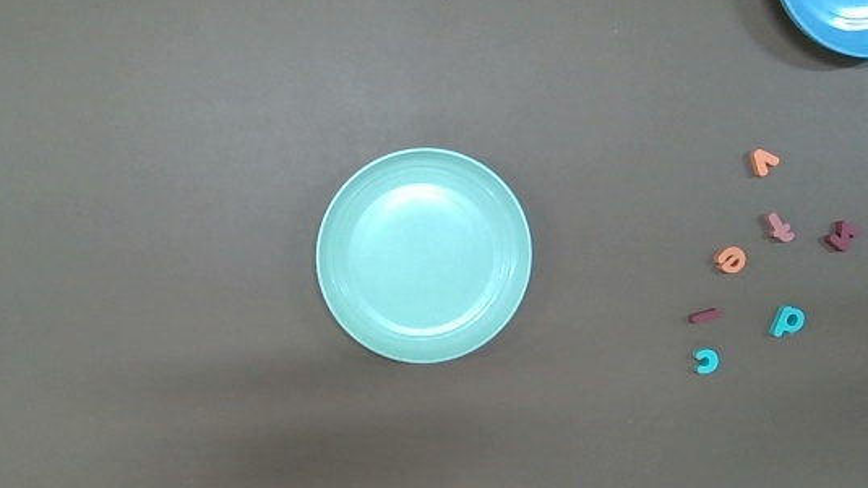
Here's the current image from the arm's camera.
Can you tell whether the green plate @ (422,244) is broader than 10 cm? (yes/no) yes
